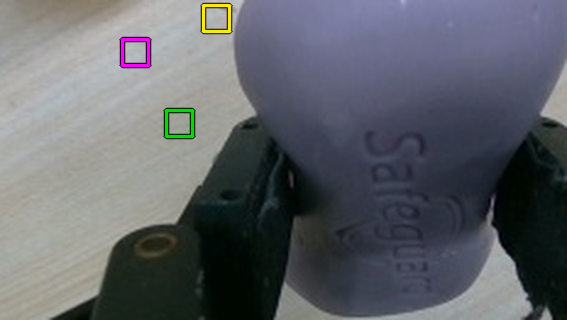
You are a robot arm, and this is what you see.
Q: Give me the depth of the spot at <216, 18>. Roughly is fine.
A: Approx. 17 centimeters
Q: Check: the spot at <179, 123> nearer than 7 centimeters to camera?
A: No
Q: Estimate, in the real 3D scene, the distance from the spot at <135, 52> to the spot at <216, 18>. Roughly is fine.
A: Approx. 3 centimeters
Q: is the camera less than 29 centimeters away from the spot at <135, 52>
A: Yes
